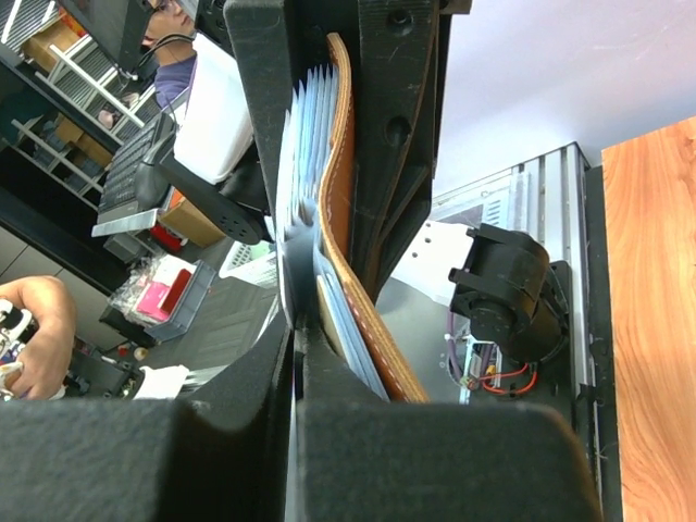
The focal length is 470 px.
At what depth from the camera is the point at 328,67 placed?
15.5 cm

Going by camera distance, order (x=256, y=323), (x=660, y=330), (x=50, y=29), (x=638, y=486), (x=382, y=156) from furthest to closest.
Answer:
(x=50, y=29) → (x=256, y=323) → (x=660, y=330) → (x=638, y=486) → (x=382, y=156)

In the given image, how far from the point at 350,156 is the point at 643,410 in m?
0.378

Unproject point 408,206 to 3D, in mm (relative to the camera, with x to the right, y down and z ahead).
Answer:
(25, -23, 201)

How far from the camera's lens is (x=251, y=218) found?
0.460 m

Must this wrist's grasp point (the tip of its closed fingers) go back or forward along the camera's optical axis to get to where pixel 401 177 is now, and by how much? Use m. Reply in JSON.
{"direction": "forward", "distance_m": 0.034}

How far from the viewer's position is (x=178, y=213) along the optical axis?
417.6 centimetres

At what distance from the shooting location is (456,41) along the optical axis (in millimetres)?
591

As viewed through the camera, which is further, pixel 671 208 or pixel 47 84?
pixel 47 84

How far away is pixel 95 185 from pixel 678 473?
502.9cm

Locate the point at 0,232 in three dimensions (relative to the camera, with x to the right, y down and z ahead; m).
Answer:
(-2.809, -0.232, 3.576)

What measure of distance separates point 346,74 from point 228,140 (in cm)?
25.8

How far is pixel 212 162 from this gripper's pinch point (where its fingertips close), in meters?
0.305

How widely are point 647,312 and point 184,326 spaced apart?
345.6cm

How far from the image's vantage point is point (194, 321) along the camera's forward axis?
3.517 meters

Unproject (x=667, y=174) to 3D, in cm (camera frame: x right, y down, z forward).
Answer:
(34.5, -9.4, 52.7)

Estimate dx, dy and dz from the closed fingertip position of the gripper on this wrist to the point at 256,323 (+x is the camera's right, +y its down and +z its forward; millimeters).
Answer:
(-539, 357, 2637)

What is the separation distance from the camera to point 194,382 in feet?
3.015

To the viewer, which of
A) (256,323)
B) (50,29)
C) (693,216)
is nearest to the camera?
(693,216)

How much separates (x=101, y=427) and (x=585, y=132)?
71.3cm

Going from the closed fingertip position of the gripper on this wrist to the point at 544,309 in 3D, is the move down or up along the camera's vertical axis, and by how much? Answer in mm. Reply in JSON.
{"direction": "down", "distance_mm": 26}

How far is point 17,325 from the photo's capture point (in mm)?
826

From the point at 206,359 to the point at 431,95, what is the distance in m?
3.021

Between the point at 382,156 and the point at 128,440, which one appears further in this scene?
the point at 382,156

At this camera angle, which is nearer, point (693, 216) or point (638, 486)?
point (638, 486)

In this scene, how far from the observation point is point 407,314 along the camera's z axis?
0.664 meters

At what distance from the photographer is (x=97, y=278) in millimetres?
4025
